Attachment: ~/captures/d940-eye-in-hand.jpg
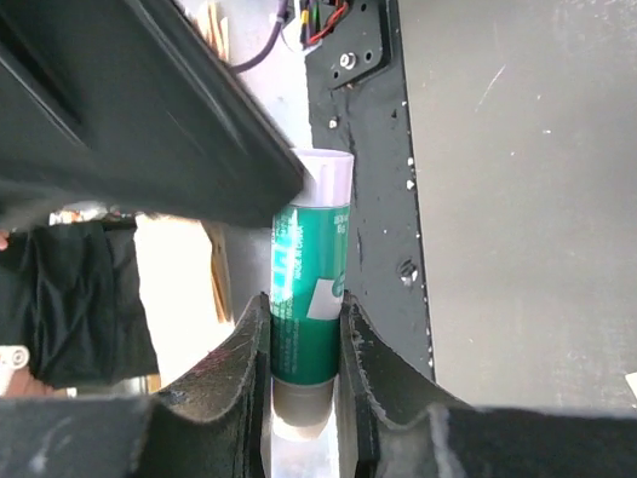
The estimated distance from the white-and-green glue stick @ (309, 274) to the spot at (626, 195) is 20 cm.
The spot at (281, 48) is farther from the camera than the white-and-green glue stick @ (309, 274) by 36 cm.
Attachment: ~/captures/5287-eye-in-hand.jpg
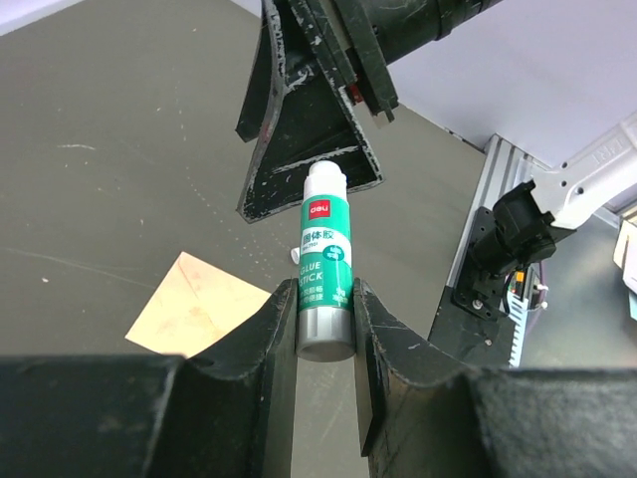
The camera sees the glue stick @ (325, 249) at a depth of 15 cm.
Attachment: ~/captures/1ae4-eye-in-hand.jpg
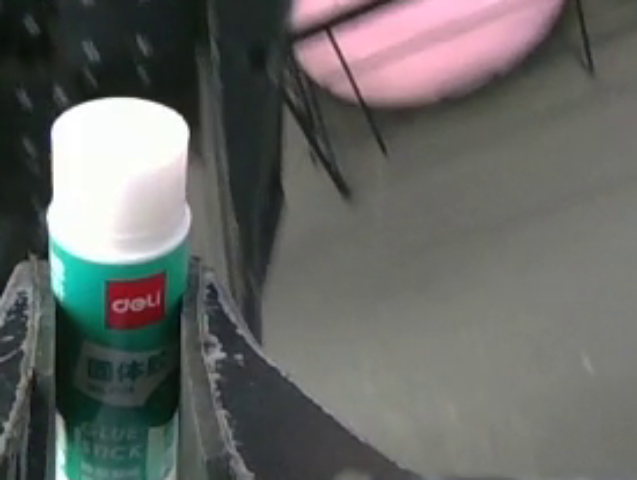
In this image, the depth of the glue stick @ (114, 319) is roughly 12 cm.
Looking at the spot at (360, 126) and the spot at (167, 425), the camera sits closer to the spot at (167, 425).
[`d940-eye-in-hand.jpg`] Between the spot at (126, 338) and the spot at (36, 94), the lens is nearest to the spot at (36, 94).
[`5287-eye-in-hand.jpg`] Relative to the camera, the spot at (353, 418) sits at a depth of 42 cm.
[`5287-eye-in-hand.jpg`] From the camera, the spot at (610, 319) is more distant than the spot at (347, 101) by 46 cm.
